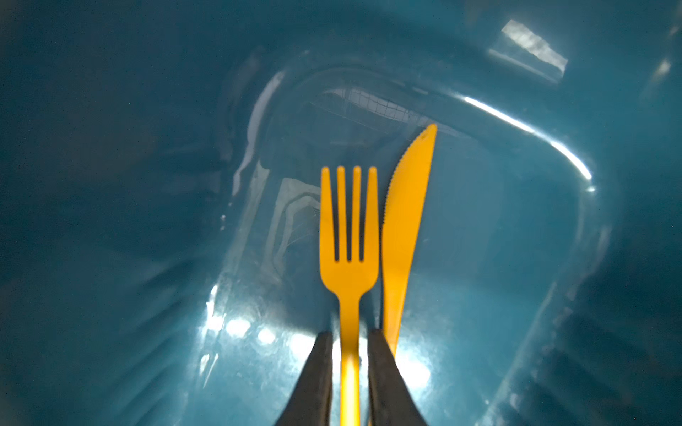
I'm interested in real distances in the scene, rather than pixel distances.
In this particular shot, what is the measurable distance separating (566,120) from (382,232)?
7.0cm

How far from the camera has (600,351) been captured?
8.2cm

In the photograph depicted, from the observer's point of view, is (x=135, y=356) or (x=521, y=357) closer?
(x=135, y=356)

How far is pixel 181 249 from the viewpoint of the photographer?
3.12 inches

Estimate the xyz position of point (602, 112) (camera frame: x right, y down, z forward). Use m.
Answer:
(0.077, -0.027, 0.072)

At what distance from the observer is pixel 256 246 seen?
9.2cm

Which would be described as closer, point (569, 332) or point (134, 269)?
point (134, 269)

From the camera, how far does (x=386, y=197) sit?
89mm

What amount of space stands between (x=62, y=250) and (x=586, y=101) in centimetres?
13.3

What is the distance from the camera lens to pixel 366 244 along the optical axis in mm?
92

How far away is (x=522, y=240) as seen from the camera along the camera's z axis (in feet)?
0.30

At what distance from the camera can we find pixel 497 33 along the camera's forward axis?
6.5 centimetres

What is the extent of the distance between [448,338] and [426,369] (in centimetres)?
1.6

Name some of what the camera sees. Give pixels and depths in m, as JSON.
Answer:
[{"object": "fork", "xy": [349, 277], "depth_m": 0.093}]

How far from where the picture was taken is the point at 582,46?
0.06 m

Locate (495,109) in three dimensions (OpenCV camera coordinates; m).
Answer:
(0.052, -0.032, 0.083)

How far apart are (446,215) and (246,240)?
0.251 ft
